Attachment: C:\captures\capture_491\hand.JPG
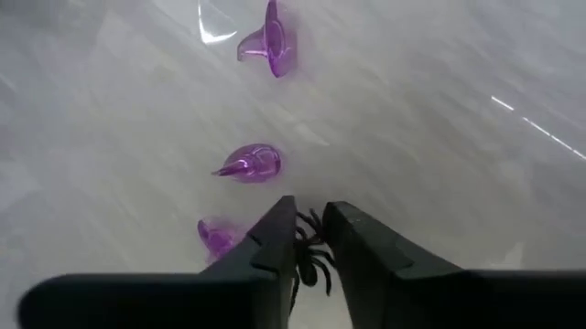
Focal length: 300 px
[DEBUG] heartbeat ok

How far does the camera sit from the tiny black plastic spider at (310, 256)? about 9.2 cm
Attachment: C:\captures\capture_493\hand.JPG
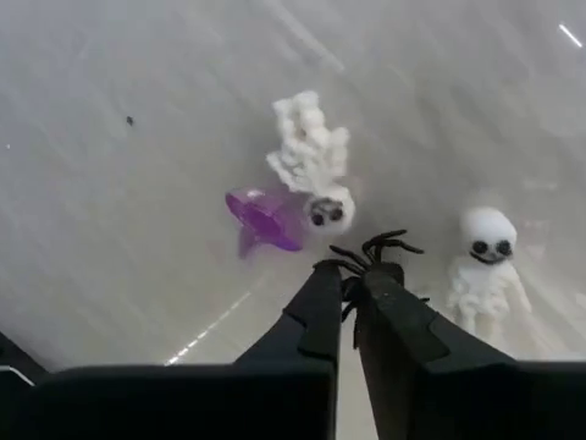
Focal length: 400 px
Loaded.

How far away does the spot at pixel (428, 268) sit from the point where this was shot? about 10.1 cm
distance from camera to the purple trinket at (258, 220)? about 10.7 cm
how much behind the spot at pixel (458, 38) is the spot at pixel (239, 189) about 2.8 cm
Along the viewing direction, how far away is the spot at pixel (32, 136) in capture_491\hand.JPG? about 14.1 cm
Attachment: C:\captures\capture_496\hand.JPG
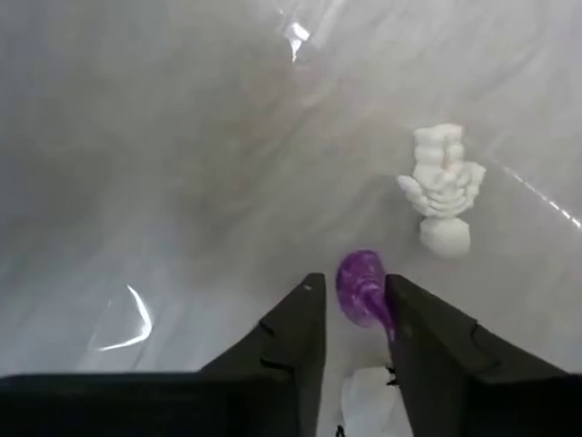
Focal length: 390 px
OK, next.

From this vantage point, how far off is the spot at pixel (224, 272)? about 10.4 cm
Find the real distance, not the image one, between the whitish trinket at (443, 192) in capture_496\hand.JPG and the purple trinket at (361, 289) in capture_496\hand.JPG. about 3.4 cm
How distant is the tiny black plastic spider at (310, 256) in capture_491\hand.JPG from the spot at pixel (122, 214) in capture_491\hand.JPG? about 8.5 cm
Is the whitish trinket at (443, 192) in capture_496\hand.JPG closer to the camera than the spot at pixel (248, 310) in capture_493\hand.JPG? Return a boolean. true
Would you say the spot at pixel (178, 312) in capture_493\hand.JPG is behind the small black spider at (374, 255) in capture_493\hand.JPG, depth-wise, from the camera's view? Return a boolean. true
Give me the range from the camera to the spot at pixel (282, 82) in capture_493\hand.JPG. about 9.6 cm
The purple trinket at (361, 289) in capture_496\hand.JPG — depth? about 10.7 cm
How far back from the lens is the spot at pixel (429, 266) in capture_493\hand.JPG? about 10.0 cm
